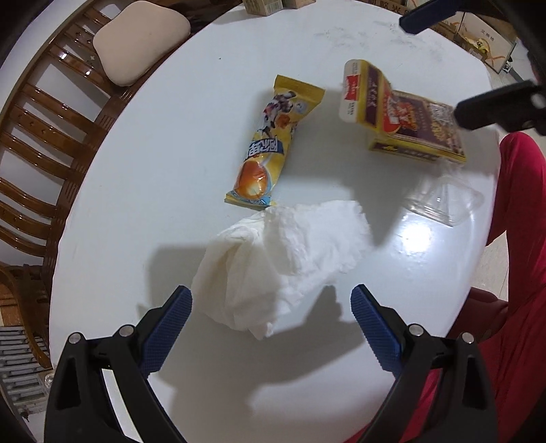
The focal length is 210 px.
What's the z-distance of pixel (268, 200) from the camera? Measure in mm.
The depth is 138 mm.

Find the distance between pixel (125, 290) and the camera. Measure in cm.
About 17.2 cm.

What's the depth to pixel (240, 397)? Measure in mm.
The camera is 136 mm from pixel (240, 397).

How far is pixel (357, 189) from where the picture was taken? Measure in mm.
About 141 mm.

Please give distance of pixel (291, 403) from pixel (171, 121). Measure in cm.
That's roughly 29.8 cm.

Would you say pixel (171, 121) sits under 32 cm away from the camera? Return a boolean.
true

